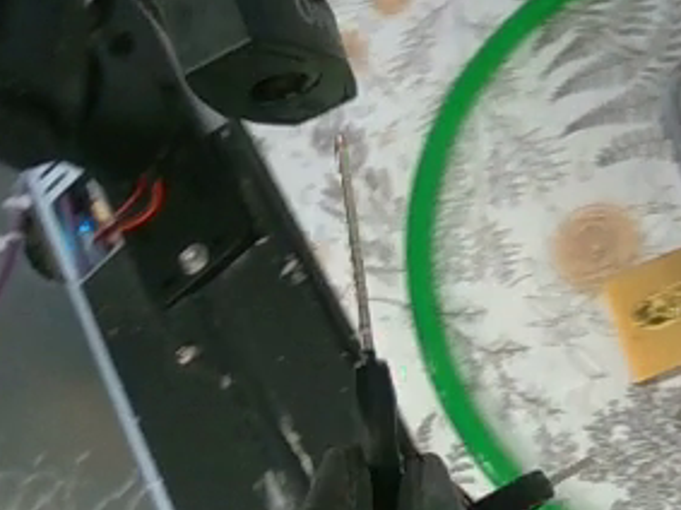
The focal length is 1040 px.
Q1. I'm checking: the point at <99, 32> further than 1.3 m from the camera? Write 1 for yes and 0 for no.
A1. 0

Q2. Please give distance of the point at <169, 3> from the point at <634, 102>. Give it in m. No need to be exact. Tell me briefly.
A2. Straight line: 0.31 m.

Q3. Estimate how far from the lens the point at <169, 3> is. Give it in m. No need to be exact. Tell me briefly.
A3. Somewhere near 0.18 m.

